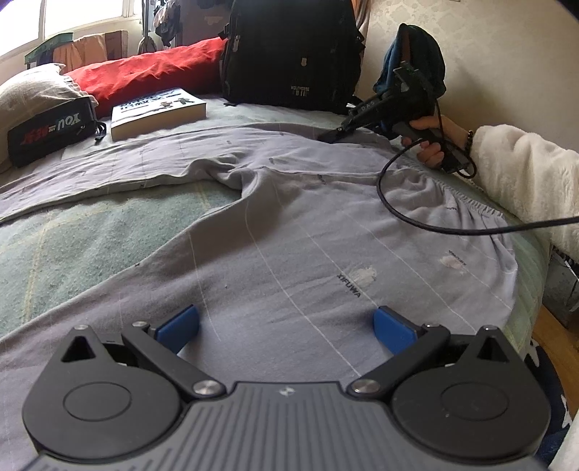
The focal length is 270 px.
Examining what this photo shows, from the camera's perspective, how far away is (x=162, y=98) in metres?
0.515

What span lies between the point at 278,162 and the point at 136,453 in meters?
0.259

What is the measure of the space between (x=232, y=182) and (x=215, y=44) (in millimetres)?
740

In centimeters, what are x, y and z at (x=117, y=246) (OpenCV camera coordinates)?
(-12.6, 0.2, 17.3)

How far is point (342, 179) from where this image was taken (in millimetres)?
265

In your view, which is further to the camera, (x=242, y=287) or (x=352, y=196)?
(x=352, y=196)

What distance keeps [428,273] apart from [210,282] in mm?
153

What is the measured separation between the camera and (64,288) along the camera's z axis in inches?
5.38

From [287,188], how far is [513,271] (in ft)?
0.775

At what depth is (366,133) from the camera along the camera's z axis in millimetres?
374

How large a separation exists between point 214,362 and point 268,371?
0.086 ft

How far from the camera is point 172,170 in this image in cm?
26.2

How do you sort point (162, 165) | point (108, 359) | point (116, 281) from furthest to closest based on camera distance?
point (162, 165)
point (116, 281)
point (108, 359)

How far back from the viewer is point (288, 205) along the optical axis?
0.217 m

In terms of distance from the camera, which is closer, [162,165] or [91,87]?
[162,165]

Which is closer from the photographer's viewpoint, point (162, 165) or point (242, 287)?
point (242, 287)

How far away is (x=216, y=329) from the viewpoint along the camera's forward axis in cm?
13.2

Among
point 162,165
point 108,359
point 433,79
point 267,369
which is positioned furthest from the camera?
point 433,79

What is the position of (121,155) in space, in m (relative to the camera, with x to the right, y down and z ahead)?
(-0.230, -0.124, 0.310)

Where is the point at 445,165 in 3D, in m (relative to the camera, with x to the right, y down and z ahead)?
(0.237, -0.119, 0.342)

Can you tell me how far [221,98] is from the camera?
0.621m

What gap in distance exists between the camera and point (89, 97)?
406 millimetres

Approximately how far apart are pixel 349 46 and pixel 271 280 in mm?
649
